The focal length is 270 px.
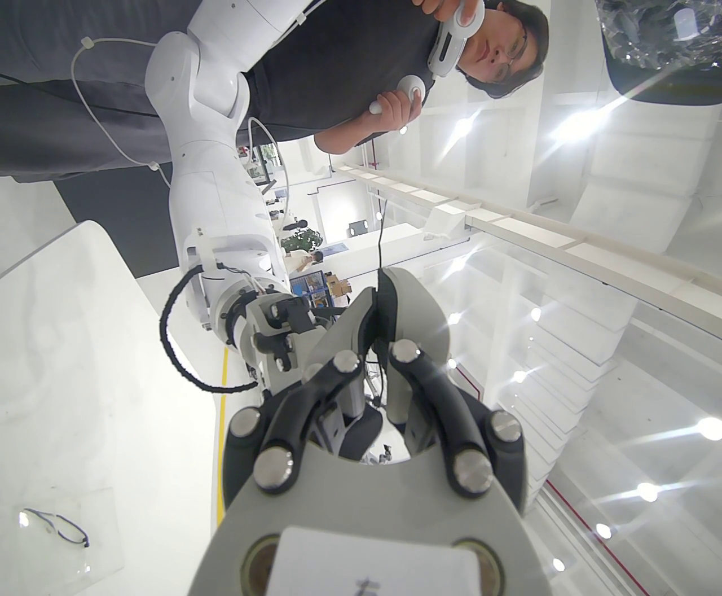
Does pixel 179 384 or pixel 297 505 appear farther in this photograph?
pixel 179 384

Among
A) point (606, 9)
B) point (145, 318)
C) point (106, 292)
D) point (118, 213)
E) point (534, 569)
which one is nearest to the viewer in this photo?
point (534, 569)

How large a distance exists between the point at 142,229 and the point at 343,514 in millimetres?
1861

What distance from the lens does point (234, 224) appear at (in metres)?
0.289

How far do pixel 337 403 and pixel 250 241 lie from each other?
0.856 ft

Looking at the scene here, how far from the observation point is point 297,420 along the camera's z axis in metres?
0.070

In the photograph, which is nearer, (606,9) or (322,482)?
(322,482)

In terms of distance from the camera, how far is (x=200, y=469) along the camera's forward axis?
590mm

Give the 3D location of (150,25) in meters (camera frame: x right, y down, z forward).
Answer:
(-0.295, -0.347, 0.313)

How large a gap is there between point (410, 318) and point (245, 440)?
6.7cm

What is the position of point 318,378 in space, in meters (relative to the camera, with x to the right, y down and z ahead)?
(-0.016, 0.029, 0.083)

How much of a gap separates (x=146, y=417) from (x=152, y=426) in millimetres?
24

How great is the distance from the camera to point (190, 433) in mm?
609

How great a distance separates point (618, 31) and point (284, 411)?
440 mm

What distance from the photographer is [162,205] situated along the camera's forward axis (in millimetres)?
1373

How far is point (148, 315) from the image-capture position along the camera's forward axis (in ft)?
1.925

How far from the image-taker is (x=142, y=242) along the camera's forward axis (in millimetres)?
1429

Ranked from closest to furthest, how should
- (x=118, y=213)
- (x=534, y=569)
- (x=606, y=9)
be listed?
(x=534, y=569) < (x=606, y=9) < (x=118, y=213)

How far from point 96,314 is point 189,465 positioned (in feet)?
1.227

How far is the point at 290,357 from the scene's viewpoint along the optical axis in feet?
0.566

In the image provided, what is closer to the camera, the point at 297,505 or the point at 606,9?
the point at 297,505

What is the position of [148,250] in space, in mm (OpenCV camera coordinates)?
(-1276, -206, 1469)

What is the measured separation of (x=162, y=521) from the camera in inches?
16.10
